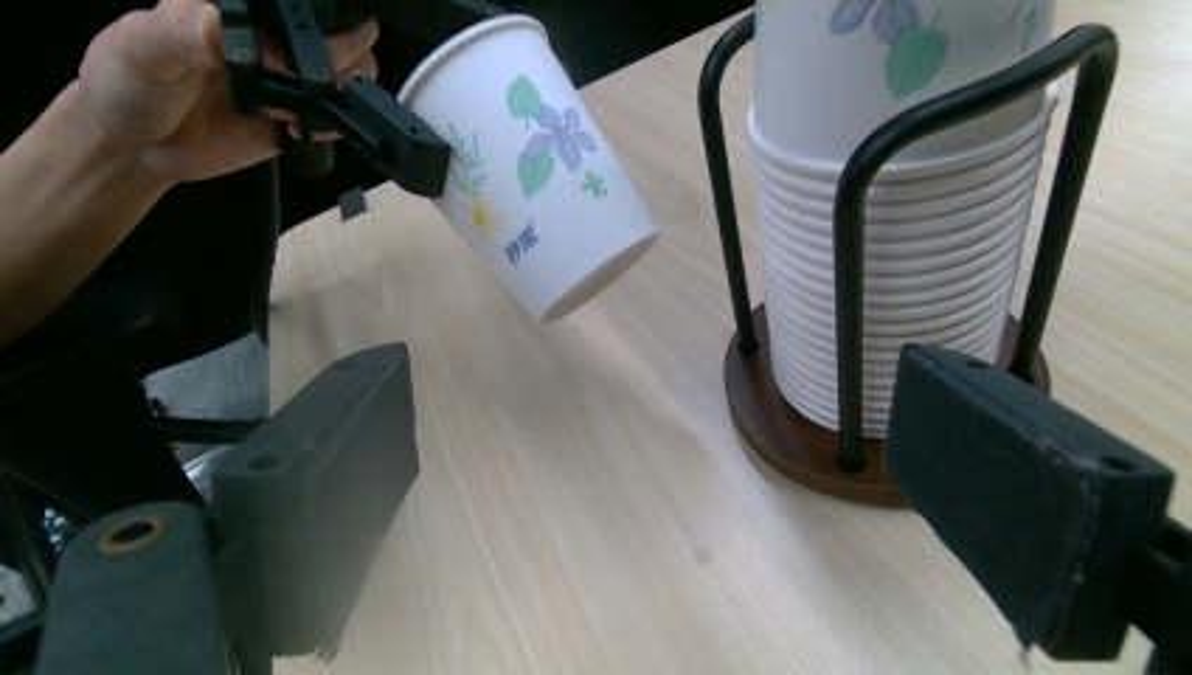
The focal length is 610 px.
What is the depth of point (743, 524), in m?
0.205
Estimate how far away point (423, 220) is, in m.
0.432
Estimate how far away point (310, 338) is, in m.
0.364
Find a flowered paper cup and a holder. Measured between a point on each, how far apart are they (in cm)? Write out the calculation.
Flowered paper cup: at (541, 203), depth ≈ 18.6 cm
Holder: at (830, 459), depth ≈ 19.9 cm
Gap across the image ≈ 12.3 cm
Depth gap = 19.9 - 18.6 = 1.3 cm
Distance = √(gap across the image² + depth gap²) = √(12.3² + 1.3²) = 12.4 cm
